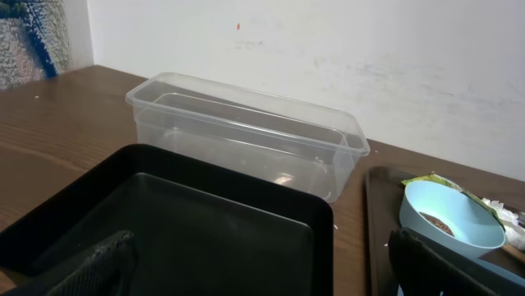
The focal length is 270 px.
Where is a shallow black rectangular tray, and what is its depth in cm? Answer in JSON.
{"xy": [234, 233], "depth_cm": 30.7}
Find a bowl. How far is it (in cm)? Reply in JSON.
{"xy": [432, 200], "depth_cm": 39.5}
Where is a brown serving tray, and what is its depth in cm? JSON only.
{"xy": [385, 188], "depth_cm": 44.5}
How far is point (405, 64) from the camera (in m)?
0.526
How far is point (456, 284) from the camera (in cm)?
6.5
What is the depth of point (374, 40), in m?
0.518
